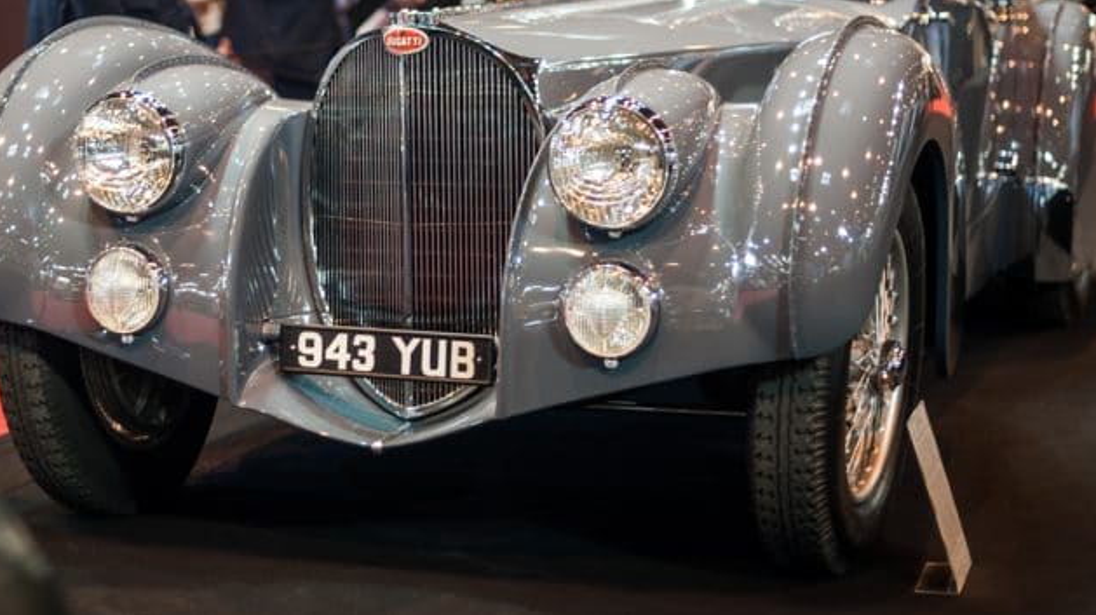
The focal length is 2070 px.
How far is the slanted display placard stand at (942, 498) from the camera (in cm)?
424.0
